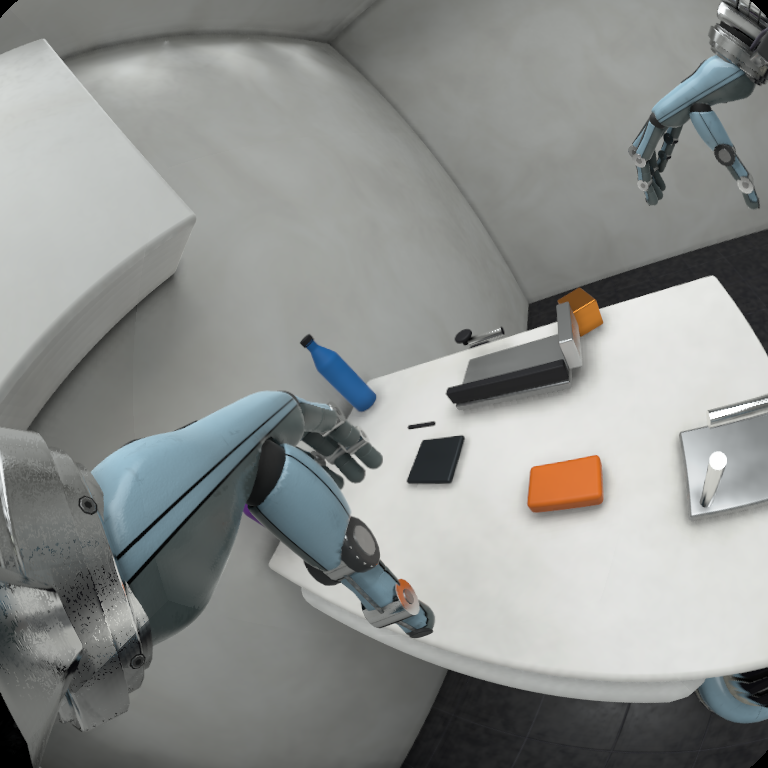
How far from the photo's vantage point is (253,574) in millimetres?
548

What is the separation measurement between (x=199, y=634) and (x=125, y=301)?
0.646 m

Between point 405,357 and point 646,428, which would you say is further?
point 405,357

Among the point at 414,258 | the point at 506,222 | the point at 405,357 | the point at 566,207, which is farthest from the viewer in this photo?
the point at 506,222

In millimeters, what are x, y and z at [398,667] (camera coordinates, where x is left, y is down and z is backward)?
(-46, 891, -726)

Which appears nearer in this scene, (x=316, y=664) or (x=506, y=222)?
(x=316, y=664)

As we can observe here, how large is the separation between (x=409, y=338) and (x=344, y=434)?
0.894 metres

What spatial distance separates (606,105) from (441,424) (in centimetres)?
212.3

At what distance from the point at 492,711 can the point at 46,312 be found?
1521 mm

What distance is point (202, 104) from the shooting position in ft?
2.035

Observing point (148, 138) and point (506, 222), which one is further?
point (506, 222)

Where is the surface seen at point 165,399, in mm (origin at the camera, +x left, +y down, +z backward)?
(416, 30, -511)

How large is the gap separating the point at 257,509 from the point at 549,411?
410 millimetres

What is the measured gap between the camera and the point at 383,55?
126.2 cm

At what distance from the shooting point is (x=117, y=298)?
37.5 cm

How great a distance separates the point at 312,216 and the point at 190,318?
51.7 centimetres

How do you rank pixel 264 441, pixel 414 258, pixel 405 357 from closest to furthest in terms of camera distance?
pixel 264 441, pixel 405 357, pixel 414 258

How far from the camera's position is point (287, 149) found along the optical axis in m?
0.848

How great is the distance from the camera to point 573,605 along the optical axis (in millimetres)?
212

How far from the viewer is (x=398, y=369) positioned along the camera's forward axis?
1006 millimetres

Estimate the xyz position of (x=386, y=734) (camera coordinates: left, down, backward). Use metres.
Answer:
(-0.008, 1.174, -0.604)

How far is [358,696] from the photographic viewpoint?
1.979 ft

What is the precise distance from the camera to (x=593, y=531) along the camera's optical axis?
0.252 metres
